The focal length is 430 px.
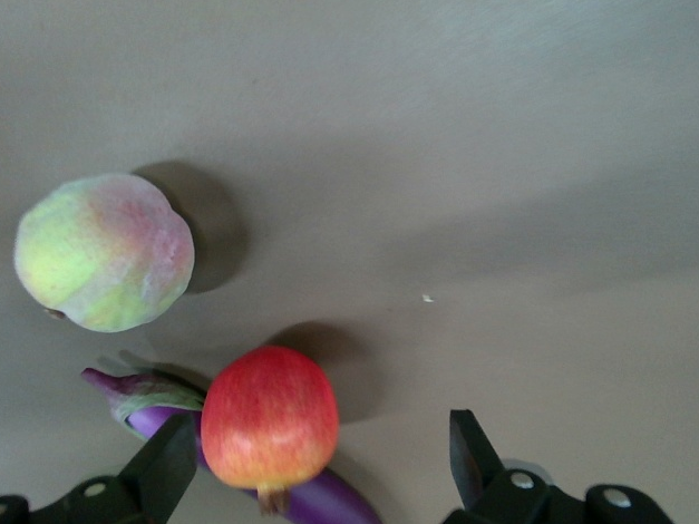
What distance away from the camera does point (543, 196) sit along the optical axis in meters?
0.227

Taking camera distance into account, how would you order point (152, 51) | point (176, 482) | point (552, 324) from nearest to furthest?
point (176, 482)
point (152, 51)
point (552, 324)

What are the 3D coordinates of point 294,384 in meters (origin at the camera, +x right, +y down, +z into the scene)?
(-0.030, 0.066, 0.234)

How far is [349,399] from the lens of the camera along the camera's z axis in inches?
11.16

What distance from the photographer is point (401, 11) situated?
20.1 cm

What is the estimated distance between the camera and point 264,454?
22.2cm

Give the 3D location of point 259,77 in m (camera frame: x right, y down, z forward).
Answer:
(-0.045, -0.093, 0.217)

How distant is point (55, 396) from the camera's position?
0.990 feet

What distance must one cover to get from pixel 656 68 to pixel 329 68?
0.156 metres

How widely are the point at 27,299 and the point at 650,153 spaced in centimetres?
37.2

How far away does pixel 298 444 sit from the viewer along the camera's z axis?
0.225m

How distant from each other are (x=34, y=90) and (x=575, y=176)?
0.288 meters

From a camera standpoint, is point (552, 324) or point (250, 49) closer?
point (250, 49)

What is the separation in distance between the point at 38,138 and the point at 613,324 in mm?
343

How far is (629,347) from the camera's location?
0.838 ft

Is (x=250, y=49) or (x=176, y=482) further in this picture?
(x=250, y=49)

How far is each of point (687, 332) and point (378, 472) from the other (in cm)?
21.5

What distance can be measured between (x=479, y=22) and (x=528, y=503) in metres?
0.198

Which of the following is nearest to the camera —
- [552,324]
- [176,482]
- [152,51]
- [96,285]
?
[176,482]

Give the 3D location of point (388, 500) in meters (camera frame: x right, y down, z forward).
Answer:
(0.029, 0.175, 0.314)

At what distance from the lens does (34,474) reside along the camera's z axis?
0.331m

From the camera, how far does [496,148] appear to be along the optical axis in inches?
8.68

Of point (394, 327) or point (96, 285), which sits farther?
point (394, 327)
